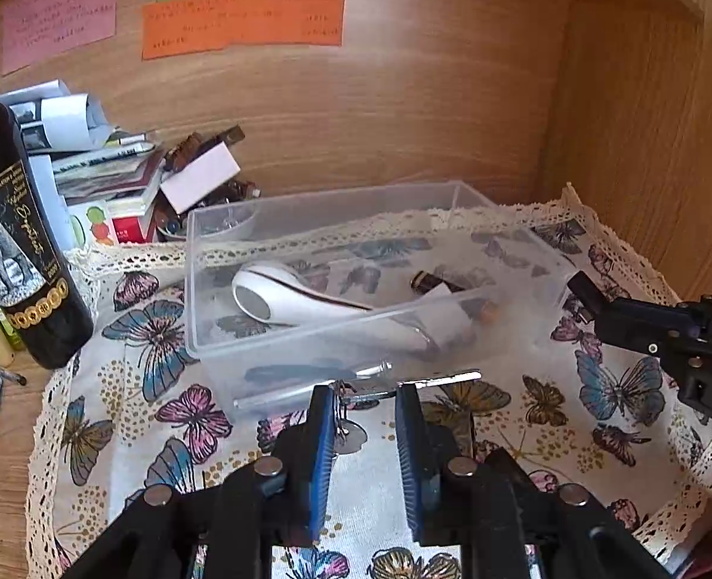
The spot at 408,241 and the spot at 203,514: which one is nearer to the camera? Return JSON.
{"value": "spot at 203,514"}
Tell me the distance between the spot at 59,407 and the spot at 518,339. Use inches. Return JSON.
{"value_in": 14.0}
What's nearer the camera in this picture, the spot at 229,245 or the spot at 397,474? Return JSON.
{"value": "spot at 397,474"}
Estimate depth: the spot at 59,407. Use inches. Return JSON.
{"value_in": 7.6}
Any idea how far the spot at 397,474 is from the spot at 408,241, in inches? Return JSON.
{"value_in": 10.1}
